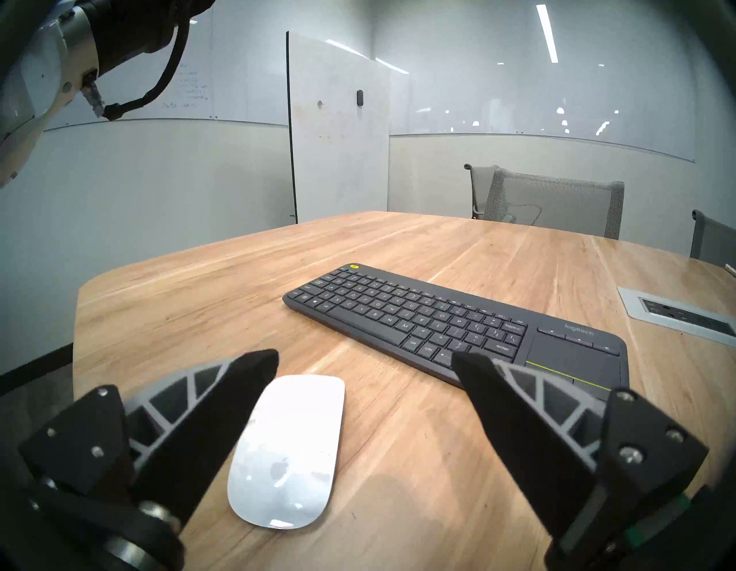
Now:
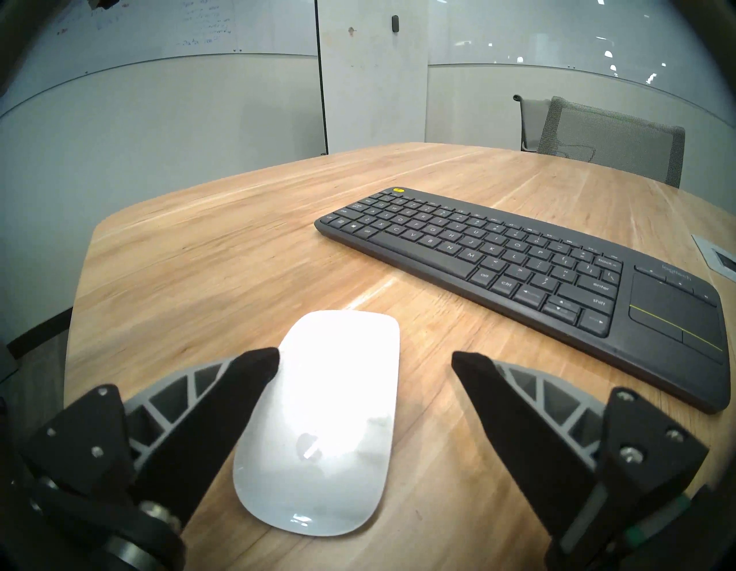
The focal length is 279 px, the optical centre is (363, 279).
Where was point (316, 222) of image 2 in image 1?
[284, 297]
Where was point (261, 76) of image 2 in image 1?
[235, 142]
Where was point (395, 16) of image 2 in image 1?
[359, 91]
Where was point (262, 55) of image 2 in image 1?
[237, 123]
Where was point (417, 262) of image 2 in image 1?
[363, 332]
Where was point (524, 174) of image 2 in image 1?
[465, 244]
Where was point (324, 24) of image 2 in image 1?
[295, 98]
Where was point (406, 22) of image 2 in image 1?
[370, 96]
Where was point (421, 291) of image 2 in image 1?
[366, 356]
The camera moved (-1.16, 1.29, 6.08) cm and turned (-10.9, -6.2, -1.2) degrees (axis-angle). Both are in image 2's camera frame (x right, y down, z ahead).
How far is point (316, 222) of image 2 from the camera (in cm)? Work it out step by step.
Match in image 1: (284, 297)
Lens distortion: small
Corrected for the turn = (284, 297) rotated by (10.9, 6.2, 1.2) degrees = (316, 243)
Disparity in y = 243 - 222 = 21 px
Pixels from centre = 243 - 279 = -36 px
Depth = (focal length × move down - pixels from centre × move ahead) / disparity = (279 × 1.29 - (-36) × 6.08) / 21 = (359.91 - (-218.88)) / 21 = 578.79 / 21 = 27.6 cm
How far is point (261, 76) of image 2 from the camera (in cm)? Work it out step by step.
Match in image 1: (235, 142)
Lens distortion: too large to triangulate
Depth by eye ≈ 163.0 cm
